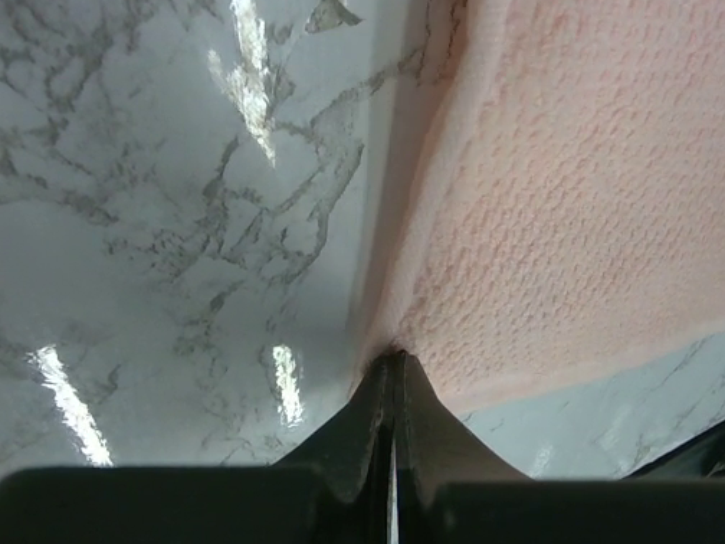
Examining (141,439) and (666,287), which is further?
(666,287)

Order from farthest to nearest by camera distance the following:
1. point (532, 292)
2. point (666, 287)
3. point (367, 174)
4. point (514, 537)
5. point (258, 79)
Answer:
1. point (666, 287)
2. point (532, 292)
3. point (367, 174)
4. point (258, 79)
5. point (514, 537)

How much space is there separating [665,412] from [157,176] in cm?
30.4

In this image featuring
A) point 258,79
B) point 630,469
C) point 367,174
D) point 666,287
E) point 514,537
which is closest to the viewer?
point 514,537

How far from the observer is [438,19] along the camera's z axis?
0.101 meters

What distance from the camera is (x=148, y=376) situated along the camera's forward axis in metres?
0.119

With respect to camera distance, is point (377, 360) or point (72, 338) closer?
point (72, 338)

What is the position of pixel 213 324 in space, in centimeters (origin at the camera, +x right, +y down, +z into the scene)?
(-3.1, 1.1, 11.9)

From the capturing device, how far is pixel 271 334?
0.128 metres

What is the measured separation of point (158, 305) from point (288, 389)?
0.044 m

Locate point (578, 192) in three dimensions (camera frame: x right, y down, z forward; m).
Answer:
(0.056, -0.021, 0.144)

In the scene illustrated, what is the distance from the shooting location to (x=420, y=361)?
0.154 m

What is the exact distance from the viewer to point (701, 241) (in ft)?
0.616

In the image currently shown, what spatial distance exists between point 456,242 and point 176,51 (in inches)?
2.93

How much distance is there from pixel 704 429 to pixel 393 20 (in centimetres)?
38.3

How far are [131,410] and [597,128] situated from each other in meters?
0.124

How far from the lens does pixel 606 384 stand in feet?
0.772

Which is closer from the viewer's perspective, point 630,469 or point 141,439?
point 141,439

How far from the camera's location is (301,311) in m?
0.128

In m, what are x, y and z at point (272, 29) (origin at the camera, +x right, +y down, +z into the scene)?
(-0.014, -0.038, 0.090)

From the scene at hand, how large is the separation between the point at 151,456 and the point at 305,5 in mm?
104

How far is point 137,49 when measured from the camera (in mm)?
83

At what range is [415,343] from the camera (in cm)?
14.9
